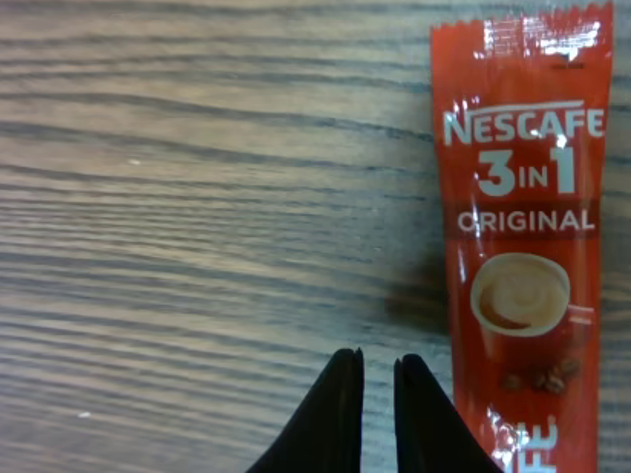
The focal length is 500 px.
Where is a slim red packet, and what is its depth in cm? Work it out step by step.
Pixel: (523, 69)
Opposite edges: (446, 238), (598, 238)
Span in the image = 598 − 446 = 152 px
Actual span ≈ 2.8 cm
Distance from the camera = focal length × actual span / span in the image = 500 × 2.8 / 152 = 9.2 cm
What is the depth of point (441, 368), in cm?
11.2
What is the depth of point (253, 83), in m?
0.111
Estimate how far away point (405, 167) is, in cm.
10.7
